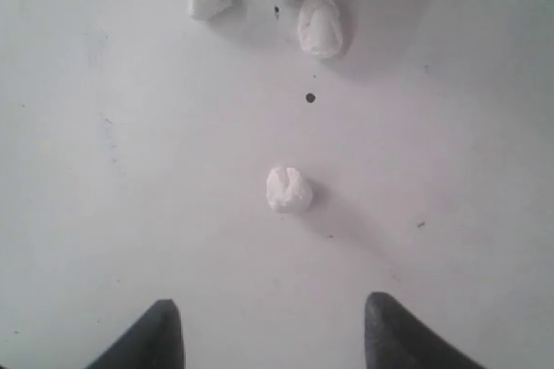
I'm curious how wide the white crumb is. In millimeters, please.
Around 20 millimeters
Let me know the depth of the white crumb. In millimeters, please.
Around 201 millimeters
